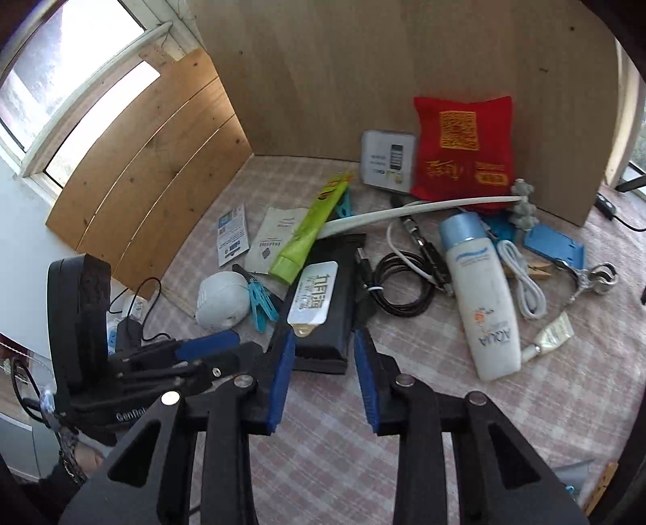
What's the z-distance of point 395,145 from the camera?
0.234 m.

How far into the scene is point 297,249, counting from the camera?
0.242 m.

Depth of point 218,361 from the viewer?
0.144 m.

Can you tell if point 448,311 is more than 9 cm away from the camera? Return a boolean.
True

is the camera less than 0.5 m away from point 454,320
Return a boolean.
True

